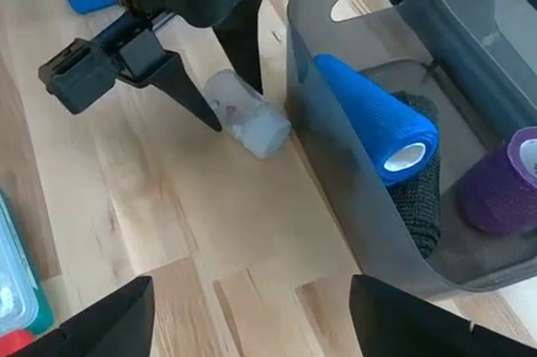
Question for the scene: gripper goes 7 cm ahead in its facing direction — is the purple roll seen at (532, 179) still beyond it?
Yes
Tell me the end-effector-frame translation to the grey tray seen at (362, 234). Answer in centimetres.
Right 7.1 cm, down 3.2 cm, forward 12.1 cm
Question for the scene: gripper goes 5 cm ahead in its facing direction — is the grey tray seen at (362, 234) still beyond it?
Yes
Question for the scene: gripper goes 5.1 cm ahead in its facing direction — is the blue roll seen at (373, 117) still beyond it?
Yes
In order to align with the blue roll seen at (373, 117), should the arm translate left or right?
Right
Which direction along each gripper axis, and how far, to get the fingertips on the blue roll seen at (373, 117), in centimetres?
Right 7.0 cm, up 3.4 cm, forward 12.5 cm
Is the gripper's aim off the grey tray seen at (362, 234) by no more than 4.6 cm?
No
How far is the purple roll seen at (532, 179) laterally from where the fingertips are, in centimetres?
Right 15.6 cm
